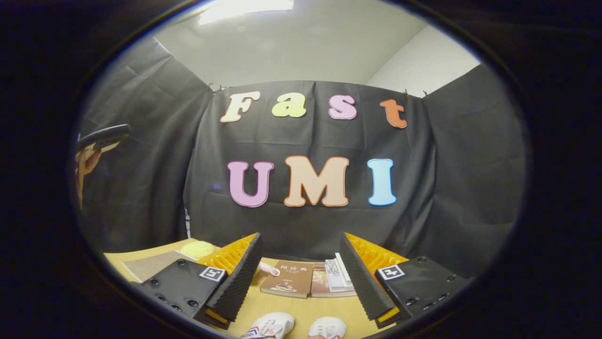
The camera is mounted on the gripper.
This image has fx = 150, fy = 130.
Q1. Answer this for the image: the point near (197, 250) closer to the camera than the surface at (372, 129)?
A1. Yes.

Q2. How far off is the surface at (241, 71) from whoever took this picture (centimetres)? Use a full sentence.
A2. The z-distance from the camera to the surface at (241, 71) is 133.0 centimeters.

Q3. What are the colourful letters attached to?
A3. The black cloth backdrop.

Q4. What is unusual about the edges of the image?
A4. They are black, with a rounded fisheye border.

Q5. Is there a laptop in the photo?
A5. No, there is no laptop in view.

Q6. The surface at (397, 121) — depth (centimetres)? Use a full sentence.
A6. The estimated depth of the surface at (397, 121) from the camera is 90.2 centimeters.

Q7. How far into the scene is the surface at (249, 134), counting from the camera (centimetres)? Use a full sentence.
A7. From the viewpoint of this photo, the surface at (249, 134) is 98.7 centimeters away.

